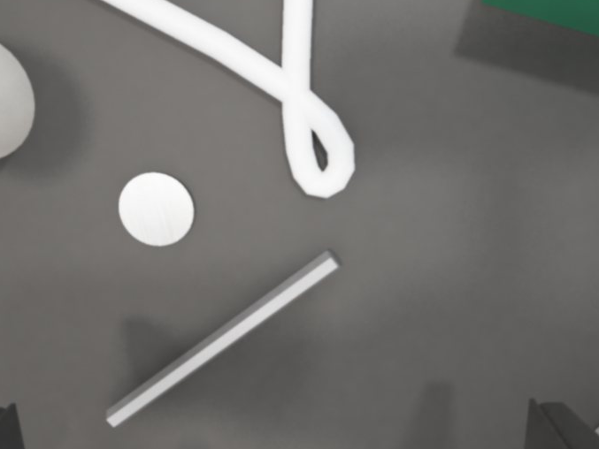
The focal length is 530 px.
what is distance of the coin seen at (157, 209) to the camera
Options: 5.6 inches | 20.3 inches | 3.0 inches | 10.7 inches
5.6 inches
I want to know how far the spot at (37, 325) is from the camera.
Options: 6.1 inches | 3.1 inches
6.1 inches
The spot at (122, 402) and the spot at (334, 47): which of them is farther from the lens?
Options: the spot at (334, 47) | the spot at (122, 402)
the spot at (122, 402)
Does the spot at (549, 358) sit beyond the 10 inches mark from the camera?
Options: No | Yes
No
